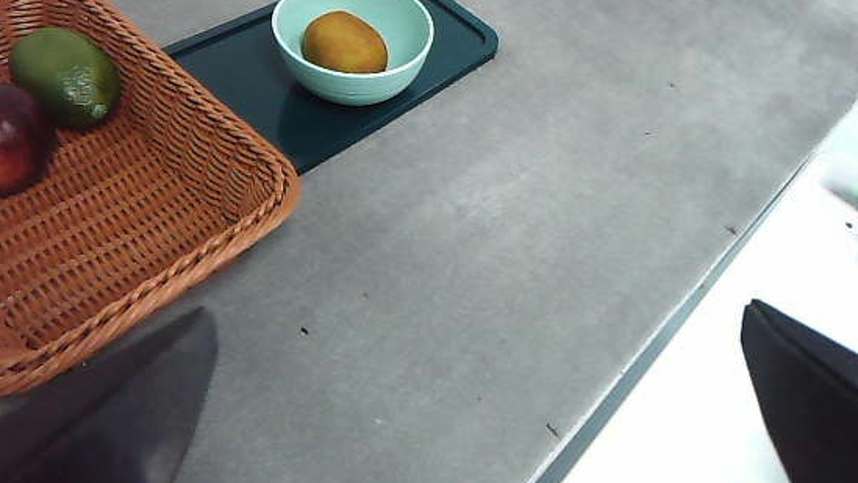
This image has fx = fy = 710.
How far is the green fruit at 69,75 from where the picture was taken (millimetres)? Answer in a sentence.
Answer:
It's about 456 mm away.
The mint-teal bowl and the plate: which one is nearer to the camera? Answer in a sentence.
Answer:
That's the mint-teal bowl.
how far is the brown wicker basket at 128,200 from the dark purple-red fruit at 2,141 in real life
I need it in millimetres. Tell me briefly.
Answer:
Roughly 78 mm in a straight line.
